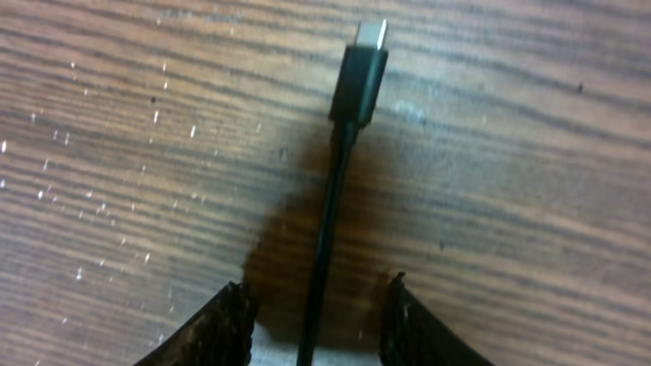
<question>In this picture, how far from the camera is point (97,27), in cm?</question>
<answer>Maybe 10.3 cm.</answer>
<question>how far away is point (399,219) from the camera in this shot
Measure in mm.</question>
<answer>That's 98 mm.</answer>
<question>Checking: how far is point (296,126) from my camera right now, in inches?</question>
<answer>Around 3.9 in.</answer>
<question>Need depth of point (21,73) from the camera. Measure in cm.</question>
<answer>10.6 cm from the camera.</answer>
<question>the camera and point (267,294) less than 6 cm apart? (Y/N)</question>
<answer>N.</answer>
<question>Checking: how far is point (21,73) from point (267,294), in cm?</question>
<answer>Around 10.6 cm, point to point.</answer>
